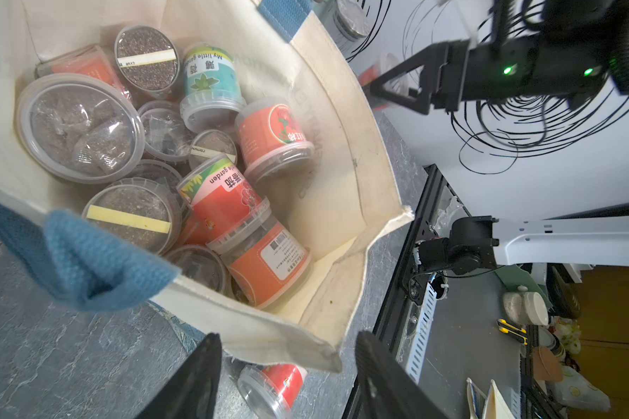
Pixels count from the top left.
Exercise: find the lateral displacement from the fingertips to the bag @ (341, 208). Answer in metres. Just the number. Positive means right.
0.051
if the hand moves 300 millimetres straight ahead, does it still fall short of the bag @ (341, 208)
nope
